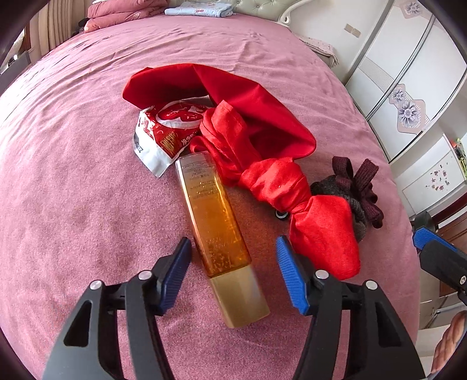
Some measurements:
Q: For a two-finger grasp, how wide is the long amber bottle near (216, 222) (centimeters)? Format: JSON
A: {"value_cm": 2.8}
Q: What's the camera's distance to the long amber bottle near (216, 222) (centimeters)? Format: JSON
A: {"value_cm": 10.8}
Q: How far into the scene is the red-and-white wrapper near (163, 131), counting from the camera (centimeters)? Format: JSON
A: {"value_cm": 13.2}
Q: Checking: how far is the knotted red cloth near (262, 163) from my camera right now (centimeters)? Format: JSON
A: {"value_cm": 12.2}
